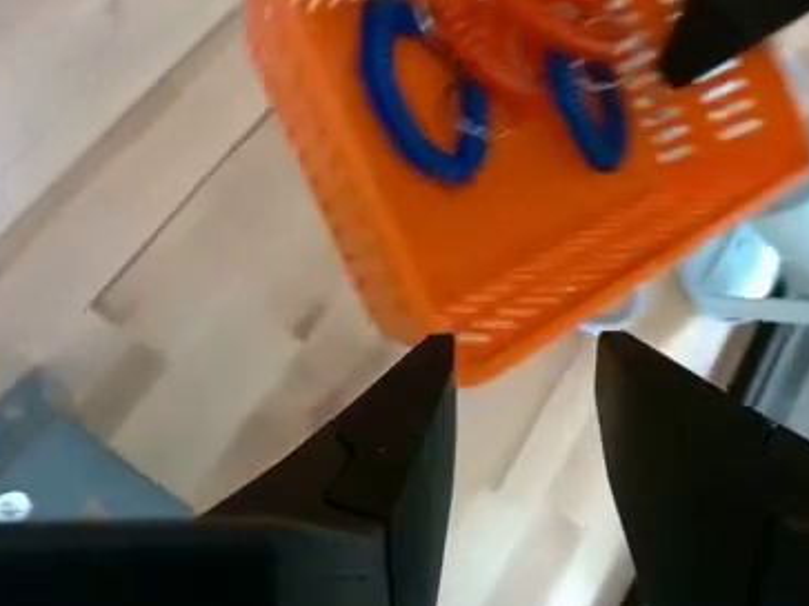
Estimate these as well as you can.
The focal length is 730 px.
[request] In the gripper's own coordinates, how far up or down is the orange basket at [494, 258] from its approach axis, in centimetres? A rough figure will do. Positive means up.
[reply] -3
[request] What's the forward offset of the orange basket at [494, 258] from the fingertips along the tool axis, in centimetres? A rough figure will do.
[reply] 13
